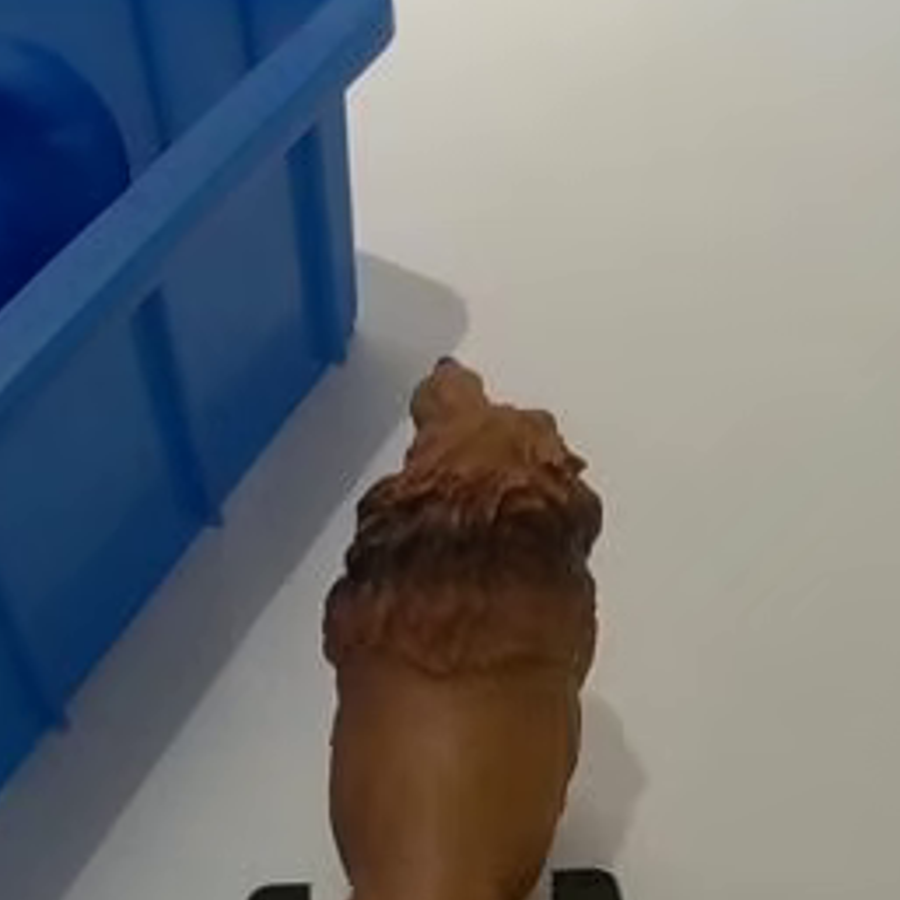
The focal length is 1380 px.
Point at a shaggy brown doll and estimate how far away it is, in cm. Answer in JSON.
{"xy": [457, 684], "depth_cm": 16.6}
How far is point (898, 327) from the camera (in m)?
0.28
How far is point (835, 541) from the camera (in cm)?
24.2
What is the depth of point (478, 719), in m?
0.16
